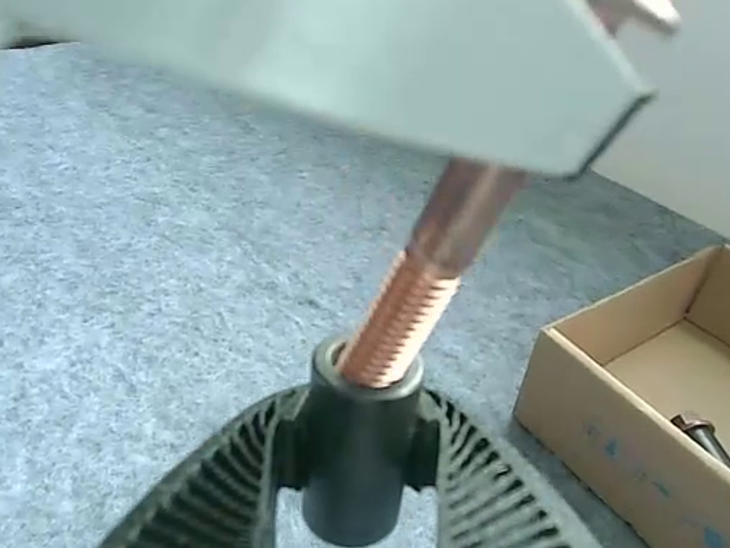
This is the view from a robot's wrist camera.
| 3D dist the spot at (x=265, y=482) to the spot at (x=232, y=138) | 16.6 in. |
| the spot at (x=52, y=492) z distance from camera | 9.3 in. |
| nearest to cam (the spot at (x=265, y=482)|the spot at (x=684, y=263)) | The spot at (x=265, y=482). |
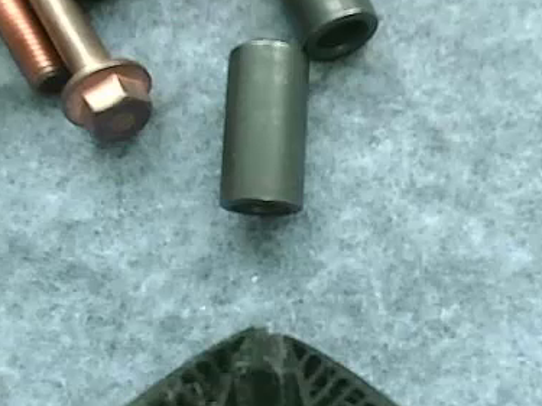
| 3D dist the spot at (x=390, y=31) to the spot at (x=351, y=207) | 1.6 in. |
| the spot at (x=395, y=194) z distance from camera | 5.5 in. |
